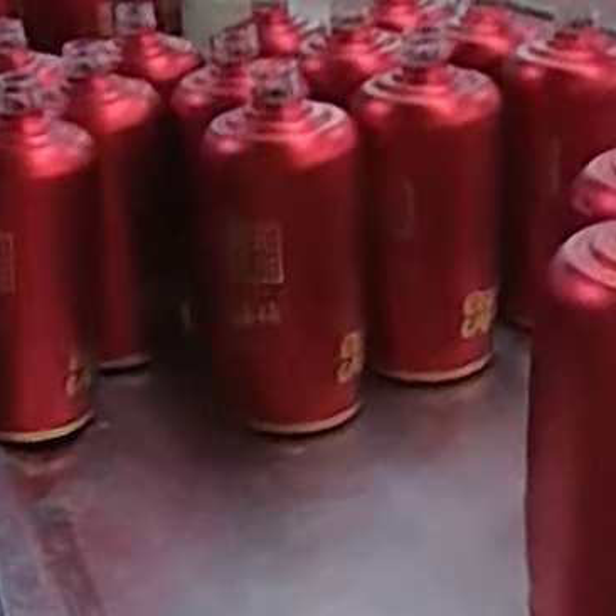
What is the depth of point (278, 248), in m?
0.56
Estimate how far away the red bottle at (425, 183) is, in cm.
62.9
